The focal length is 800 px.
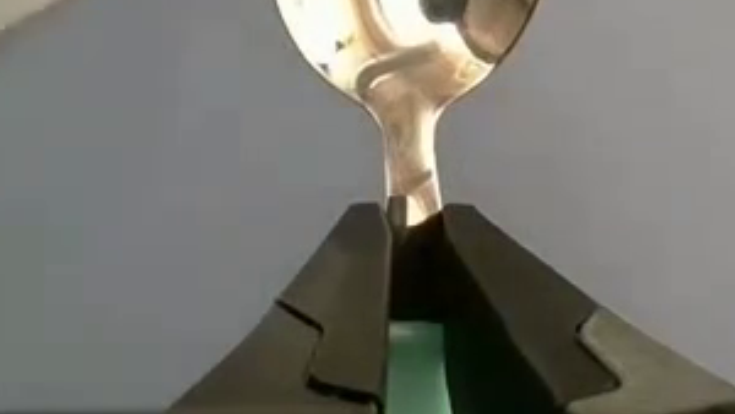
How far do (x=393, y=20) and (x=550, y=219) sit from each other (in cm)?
10.0

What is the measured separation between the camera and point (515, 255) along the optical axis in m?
0.090

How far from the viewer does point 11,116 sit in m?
0.185

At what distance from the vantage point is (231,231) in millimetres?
183

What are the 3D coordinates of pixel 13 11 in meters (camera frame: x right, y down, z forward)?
(-0.084, -0.047, 0.183)

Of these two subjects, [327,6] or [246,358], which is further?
[327,6]

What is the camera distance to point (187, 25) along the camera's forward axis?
19.4 cm

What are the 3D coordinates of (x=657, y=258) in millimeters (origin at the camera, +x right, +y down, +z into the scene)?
(68, 12, 190)

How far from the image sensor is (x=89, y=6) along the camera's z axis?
193mm

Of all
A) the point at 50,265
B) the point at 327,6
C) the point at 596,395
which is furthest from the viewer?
the point at 50,265

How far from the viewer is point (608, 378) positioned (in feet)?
0.214

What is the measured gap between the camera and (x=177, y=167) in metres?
0.185

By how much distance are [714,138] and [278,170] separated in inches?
4.26

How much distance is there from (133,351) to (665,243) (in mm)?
124

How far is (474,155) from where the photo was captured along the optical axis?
0.632ft

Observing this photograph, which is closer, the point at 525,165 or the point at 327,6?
the point at 327,6

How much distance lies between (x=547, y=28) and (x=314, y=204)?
7.6cm

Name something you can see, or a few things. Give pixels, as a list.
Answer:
- teal handle (415, 410)
